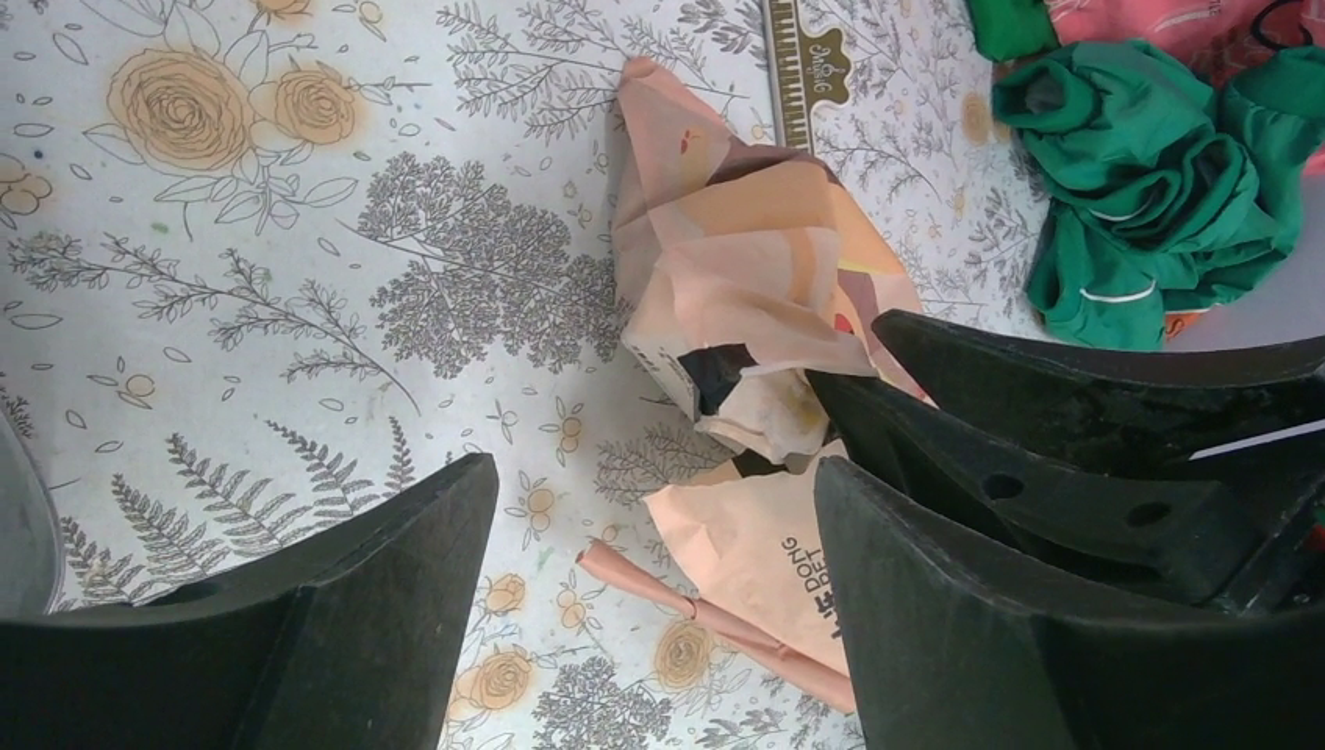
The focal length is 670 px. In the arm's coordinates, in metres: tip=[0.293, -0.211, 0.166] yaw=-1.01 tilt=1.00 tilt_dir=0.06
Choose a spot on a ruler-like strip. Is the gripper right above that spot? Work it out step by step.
Ruler-like strip: at (811, 63)
Where the gripper would land: (429, 414)
Error right in the picture ≈ 0.207 m
Error up in the picture ≈ 0.187 m
Picture right, in the arm's axes = (cos(yaw), sin(yaw)) = (cos(-1.01), sin(-1.01)) = (0.532, -0.847)
Picture up, in the arm's axes = (-sin(yaw), cos(yaw)) = (0.847, 0.532)
Move = error right · picture right + error up · picture up = 0.207 · (0.532, -0.847) + 0.187 · (0.847, 0.532) = (0.269, -0.076) m
Target = tip + move = (0.293, -0.211) + (0.269, -0.076) = (0.562, -0.287) m
Distance to move = √(0.269² + (-0.076)²) = 0.280 m
Lined up (within 0.02 m)? 0.280 ≥ 0.02, so no
